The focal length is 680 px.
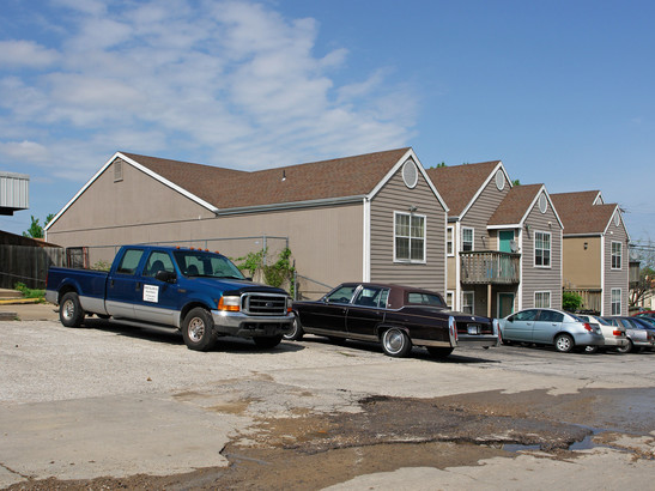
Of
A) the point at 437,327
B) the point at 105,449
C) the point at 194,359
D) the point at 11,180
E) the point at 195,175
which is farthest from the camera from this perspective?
the point at 195,175

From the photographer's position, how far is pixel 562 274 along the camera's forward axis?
37.8 metres

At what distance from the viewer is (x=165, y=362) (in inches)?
463

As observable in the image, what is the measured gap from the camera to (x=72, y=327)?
15556mm

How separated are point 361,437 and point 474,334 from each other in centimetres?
804

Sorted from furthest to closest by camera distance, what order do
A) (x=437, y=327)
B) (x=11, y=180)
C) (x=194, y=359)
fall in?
(x=11, y=180) > (x=437, y=327) > (x=194, y=359)

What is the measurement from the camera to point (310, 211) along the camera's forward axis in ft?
77.0

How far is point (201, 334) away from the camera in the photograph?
13.2m

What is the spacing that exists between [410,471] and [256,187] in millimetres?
21614

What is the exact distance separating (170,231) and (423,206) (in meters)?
10.6

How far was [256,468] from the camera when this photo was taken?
6.04 meters

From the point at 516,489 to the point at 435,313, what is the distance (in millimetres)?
9178

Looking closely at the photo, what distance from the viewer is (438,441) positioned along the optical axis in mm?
7285

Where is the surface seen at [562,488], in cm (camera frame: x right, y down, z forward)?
(199, 206, 572)

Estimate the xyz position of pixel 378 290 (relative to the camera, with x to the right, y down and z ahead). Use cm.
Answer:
(119, 104, 1568)

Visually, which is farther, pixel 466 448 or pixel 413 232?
pixel 413 232

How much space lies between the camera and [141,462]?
6.09 m

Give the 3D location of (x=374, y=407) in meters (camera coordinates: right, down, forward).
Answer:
(0.62, 2.15, 8.98)

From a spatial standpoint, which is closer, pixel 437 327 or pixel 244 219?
pixel 437 327

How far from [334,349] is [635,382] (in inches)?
253

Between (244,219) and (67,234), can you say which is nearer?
(244,219)

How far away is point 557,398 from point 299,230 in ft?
46.9

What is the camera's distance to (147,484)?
5.50 meters
